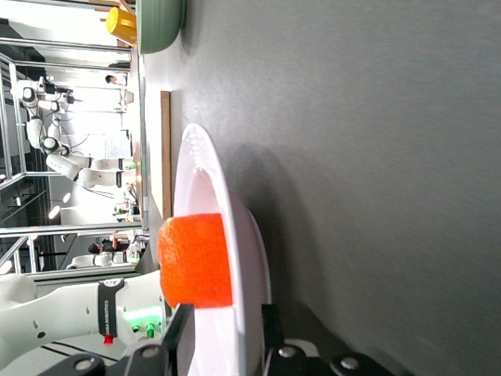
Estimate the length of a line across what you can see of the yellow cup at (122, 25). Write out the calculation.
Physical size ≈ 6.5 cm
Edges: (117, 37), (129, 13)
Size in pixels = √((129 − 117)² + (37 − 13)²) = 27 px
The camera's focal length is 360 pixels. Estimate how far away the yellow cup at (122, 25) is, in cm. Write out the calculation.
Depth = focal length × physical size ÷ size in pixels = 360 × 6.5 ÷ 27 = 86.7 cm
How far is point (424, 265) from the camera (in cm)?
10.1
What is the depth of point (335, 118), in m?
0.141
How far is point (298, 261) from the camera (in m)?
0.176
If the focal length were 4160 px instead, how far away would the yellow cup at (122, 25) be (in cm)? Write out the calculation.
Depth = focal length × physical size ÷ size in pixels = 4160 × 6.5 ÷ 27 = 1001.5 cm
